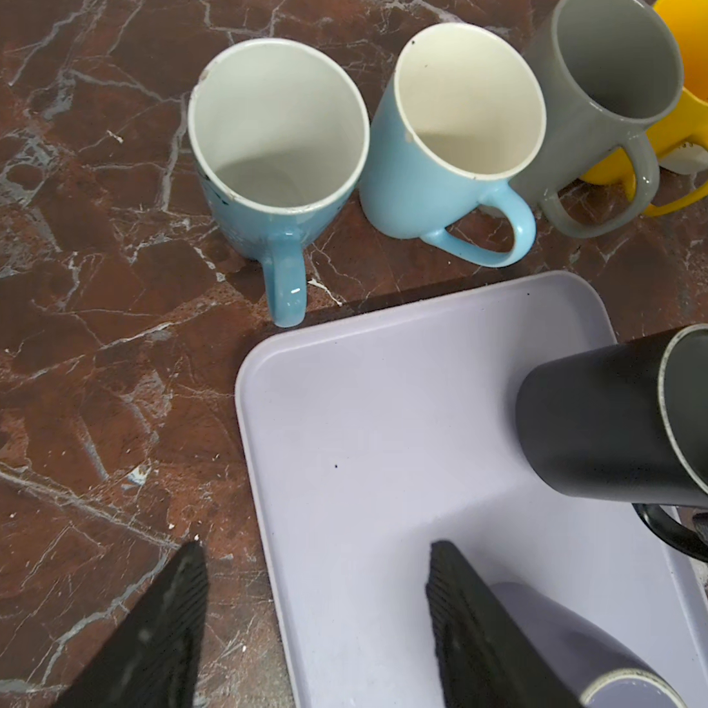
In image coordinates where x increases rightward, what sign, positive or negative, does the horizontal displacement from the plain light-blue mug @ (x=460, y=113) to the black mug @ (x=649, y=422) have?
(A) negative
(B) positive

(B) positive

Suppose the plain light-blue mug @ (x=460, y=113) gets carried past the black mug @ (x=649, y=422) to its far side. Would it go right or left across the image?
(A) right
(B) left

(A) right

